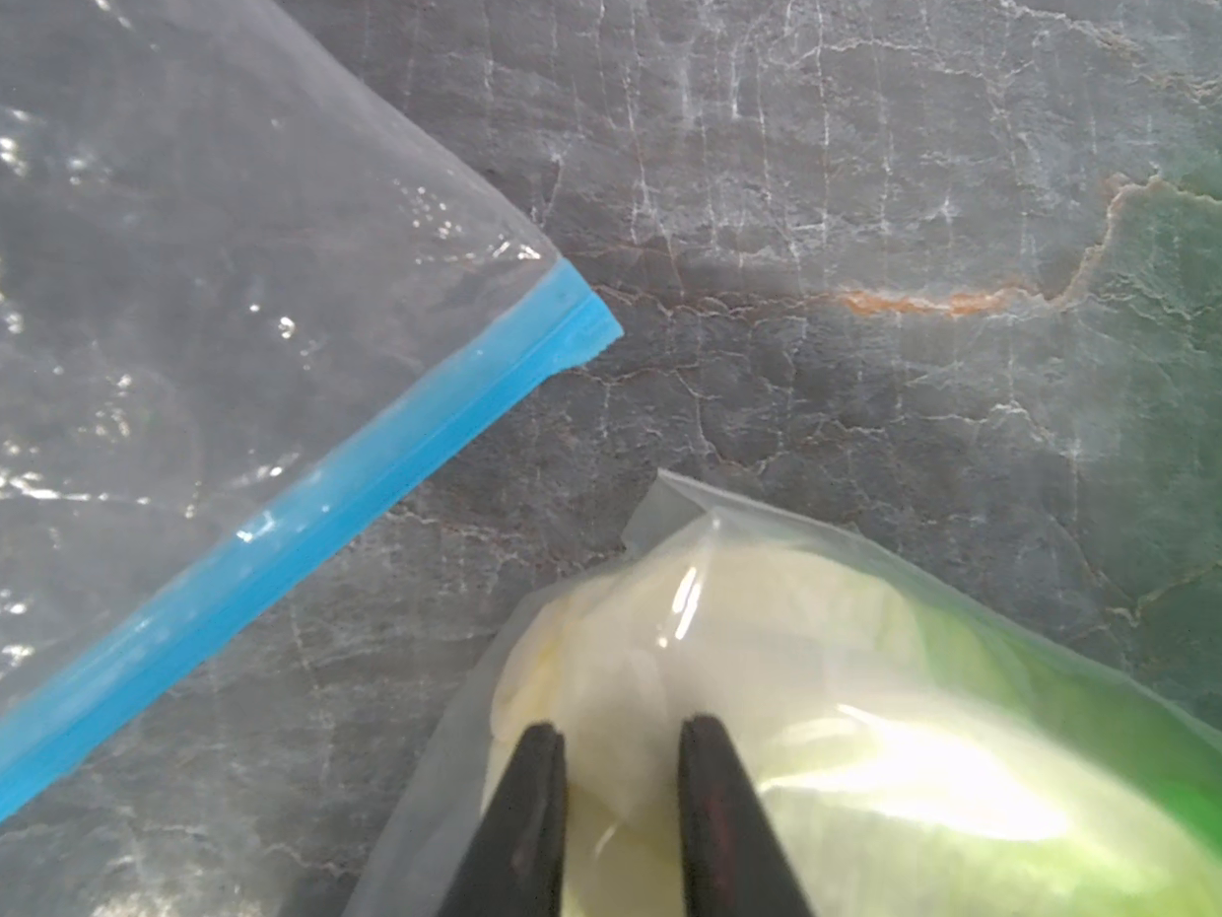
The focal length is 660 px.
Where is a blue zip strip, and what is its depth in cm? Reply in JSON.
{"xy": [552, 333], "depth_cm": 10.7}
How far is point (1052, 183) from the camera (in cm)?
19.8
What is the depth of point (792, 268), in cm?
17.4
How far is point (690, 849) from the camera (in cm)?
7.6
